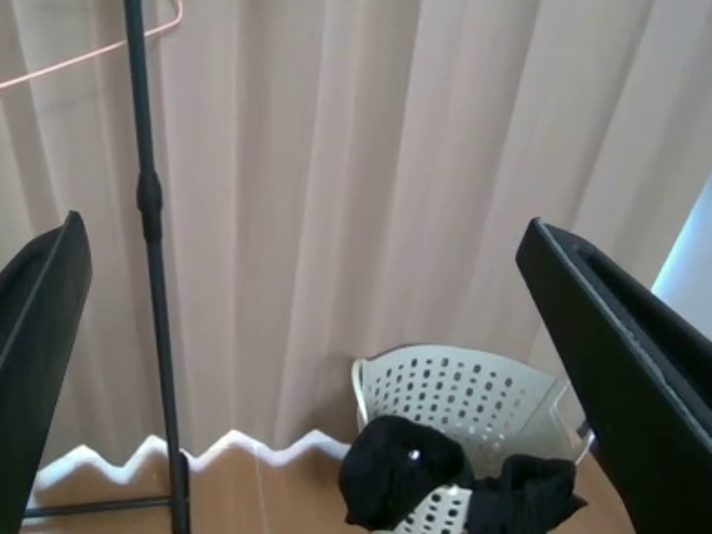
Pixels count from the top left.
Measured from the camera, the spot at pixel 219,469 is 136 cm away.
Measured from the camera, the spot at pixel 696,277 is 126 cm away.
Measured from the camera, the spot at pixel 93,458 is 132 cm away.
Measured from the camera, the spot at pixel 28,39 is 75 cm away.
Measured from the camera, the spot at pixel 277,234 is 107 cm away.
